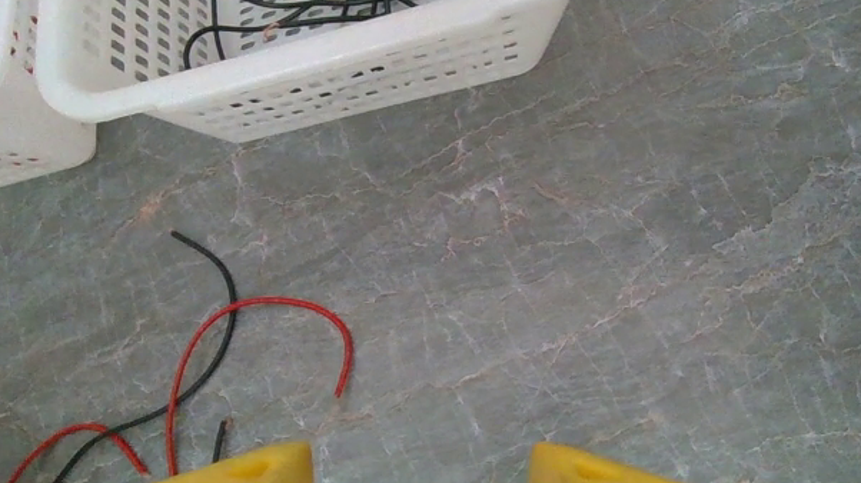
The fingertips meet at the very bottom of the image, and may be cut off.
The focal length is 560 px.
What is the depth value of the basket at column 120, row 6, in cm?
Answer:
29.2 centimetres
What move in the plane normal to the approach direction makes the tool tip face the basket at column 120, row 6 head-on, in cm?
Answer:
Left 15.9 centimetres; up 6.5 centimetres
